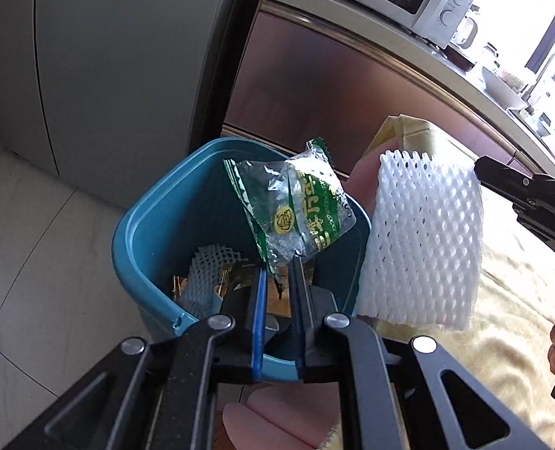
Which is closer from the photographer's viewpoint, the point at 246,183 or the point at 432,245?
the point at 246,183

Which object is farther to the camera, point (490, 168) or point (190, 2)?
point (190, 2)

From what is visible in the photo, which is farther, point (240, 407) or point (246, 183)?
point (240, 407)

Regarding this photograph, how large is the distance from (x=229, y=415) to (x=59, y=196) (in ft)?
3.148

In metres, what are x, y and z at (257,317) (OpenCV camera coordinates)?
(-0.006, 0.029, 0.085)

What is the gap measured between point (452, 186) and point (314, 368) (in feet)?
0.506

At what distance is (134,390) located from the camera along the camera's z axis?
54 mm

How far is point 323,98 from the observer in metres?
0.553

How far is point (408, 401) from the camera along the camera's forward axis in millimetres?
57

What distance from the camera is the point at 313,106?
0.573 m

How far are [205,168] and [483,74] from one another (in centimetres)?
78.5

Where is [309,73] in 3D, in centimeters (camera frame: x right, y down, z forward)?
(6.7, -30.7, 51.6)

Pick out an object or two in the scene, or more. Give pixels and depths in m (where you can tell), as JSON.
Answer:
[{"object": "grey fridge", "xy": [112, 36], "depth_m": 0.404}, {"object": "open blue trash bin", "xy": [145, 220], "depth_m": 0.208}, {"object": "white foam fruit net", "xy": [420, 238]}]

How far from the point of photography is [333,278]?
0.949ft

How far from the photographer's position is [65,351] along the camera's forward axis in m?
0.576

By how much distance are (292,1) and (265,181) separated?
1.575 ft

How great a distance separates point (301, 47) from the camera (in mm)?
474

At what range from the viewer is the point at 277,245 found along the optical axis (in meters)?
0.117
